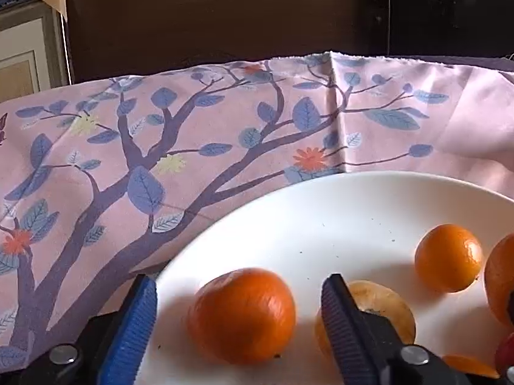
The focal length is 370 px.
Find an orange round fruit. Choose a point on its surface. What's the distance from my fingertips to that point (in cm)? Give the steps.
Where the fingertips would meet: pixel (237, 288), depth ≈ 13.1 cm
Orange round fruit: pixel (241, 318), depth ≈ 13.5 cm
Forward = object depth − fingertip depth = 13.5 − 13.1 = 0.4 cm
Right of the fingertips ≈ 0.2 cm
Down from the fingertips ≈ 1.3 cm
Total distance = √(forward² + right² + down²) = √(0.4² + 0.2² + 1.3²) = 1.4 cm
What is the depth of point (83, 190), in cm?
26.9
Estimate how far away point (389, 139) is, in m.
0.294
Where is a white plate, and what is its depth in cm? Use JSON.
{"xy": [349, 231], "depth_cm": 20.4}
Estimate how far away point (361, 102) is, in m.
0.341
